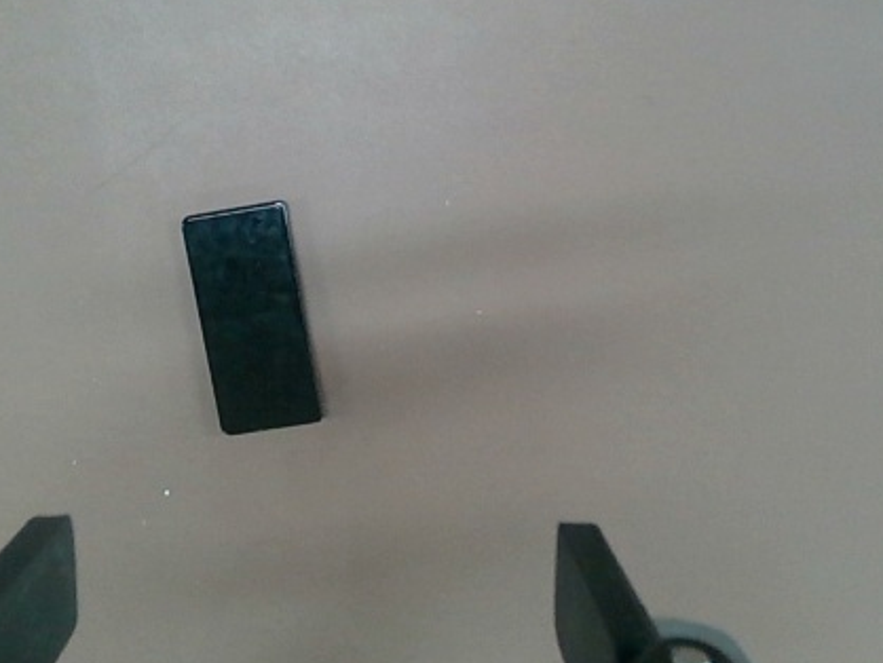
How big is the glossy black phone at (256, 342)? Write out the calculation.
Actual size ≈ 15.5 cm
Edge pixels: (233, 210), (271, 426)
Size in the image = √((271 − 233)² + (426 − 210)²) = 219 px
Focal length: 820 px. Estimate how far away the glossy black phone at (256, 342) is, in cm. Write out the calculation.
Depth = focal length × actual size ÷ size in the image = 820 × 15.5 ÷ 219 = 58.0 cm
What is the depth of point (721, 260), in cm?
57.6
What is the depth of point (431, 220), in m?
0.56
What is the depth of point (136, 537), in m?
0.59
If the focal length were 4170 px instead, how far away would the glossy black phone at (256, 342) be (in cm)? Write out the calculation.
Depth = focal length × actual size ÷ size in the image = 4170 × 15.5 ÷ 219 = 295.1 cm
